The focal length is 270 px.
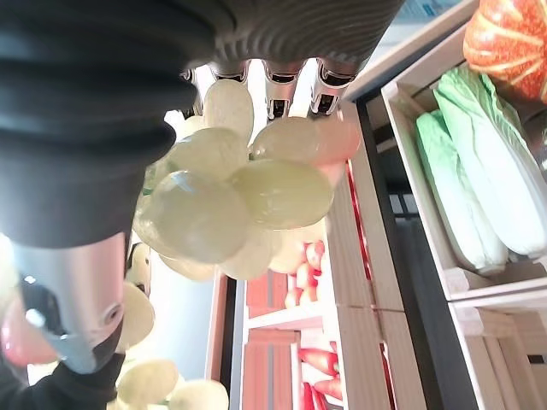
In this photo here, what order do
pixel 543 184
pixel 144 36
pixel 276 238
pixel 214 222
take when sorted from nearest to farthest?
1. pixel 144 36
2. pixel 214 222
3. pixel 276 238
4. pixel 543 184

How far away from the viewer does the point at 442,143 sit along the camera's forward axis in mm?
455

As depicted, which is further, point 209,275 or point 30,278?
point 209,275

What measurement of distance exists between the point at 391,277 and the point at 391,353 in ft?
0.351

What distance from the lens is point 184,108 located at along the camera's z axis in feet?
0.206

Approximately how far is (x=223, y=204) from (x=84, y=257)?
0.153 ft

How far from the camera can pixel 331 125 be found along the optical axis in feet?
0.428

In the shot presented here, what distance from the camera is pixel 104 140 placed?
50 millimetres

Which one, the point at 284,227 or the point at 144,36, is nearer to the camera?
the point at 144,36

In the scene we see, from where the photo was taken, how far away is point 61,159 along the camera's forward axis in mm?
48

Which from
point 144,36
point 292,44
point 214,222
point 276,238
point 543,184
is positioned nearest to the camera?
point 144,36

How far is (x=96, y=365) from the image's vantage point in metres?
0.090

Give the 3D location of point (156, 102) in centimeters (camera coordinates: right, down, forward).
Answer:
(-2.1, -2.3, 5.4)

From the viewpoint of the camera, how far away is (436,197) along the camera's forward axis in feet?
1.440

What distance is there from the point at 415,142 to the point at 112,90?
57.2 cm

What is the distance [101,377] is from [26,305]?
0.101 metres

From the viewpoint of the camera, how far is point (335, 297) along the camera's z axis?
1.158ft

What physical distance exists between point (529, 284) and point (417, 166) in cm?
24.4

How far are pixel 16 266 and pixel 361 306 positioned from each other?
0.373m

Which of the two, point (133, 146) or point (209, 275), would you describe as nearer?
point (133, 146)

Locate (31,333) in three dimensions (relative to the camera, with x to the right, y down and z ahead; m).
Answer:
(-0.105, 0.052, 0.122)

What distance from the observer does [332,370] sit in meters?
0.492

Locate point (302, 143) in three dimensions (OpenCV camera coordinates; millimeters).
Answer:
(18, -34, 120)
